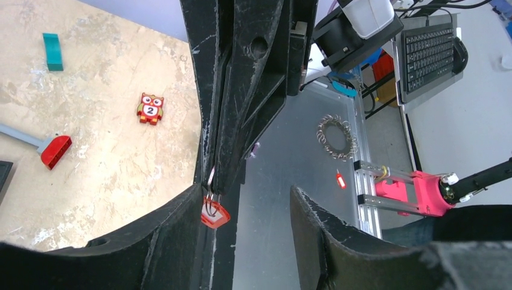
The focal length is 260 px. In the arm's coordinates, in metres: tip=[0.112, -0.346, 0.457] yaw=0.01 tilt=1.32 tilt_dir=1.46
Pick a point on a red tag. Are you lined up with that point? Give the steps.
Red tag: at (221, 217)
Spot straight below the gripper: (155, 248)
Error right in the image ≈ -0.010 m (measured in the arm's xy plane; from this camera angle, the point appears right of the landing spot)
Error up in the image ≈ -0.015 m (measured in the arm's xy plane; from this camera angle, the point appears above the landing spot)
Image right, in the arm's axes = (cos(yaw), sin(yaw)) = (cos(0.01), sin(0.01)) = (1.000, 0.010)
Image up, in the arm's axes = (-sin(yaw), cos(yaw)) = (-0.010, 1.000)
Move = error right × image right + error up × image up = -0.010 × (1.000, 0.010) + (-0.015) × (-0.010, 1.000) = (-0.010, -0.015) m
New position = tip + move = (0.112, -0.346) + (-0.010, -0.015) = (0.102, -0.361) m
Length of the move = √((-0.010)² + (-0.015)²) = 0.018 m
Lined up (within 0.02 m)? 0.018 < 0.02, so yes
